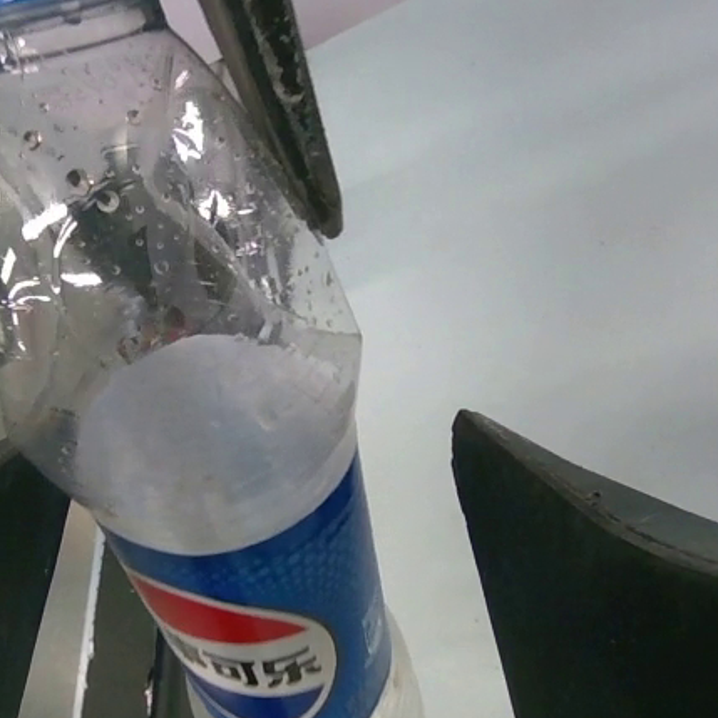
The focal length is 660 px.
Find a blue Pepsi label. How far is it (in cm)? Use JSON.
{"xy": [273, 625], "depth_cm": 11.8}
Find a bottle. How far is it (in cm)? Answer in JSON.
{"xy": [173, 343], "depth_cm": 8.7}
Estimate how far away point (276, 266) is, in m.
0.09
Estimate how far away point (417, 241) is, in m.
0.46
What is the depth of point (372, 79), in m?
0.57
